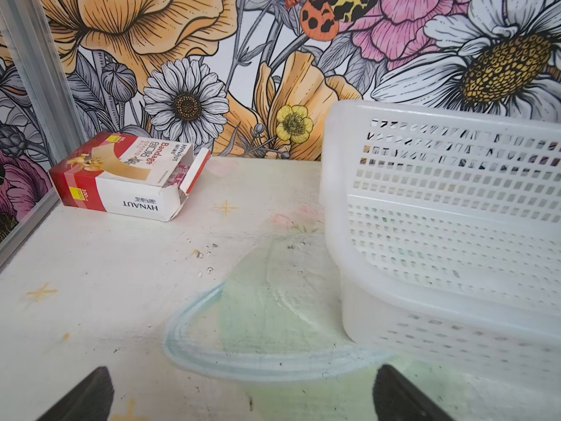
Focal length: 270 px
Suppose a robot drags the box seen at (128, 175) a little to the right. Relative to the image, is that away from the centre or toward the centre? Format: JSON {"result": "toward the centre"}
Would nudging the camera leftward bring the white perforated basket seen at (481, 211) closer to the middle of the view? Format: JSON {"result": "no"}
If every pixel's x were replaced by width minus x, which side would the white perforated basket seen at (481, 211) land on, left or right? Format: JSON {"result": "left"}
